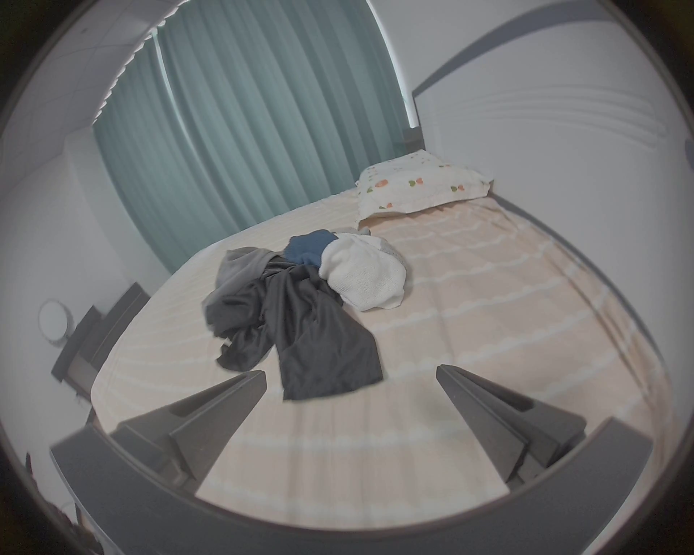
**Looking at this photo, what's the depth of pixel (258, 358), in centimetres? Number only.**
30.2

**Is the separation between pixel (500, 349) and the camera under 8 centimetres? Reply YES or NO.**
NO

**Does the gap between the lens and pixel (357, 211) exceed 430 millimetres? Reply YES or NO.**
YES

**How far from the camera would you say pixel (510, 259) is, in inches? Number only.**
11.2

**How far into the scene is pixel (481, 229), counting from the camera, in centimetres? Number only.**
37.9

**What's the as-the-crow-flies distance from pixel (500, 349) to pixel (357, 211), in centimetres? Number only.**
65.5

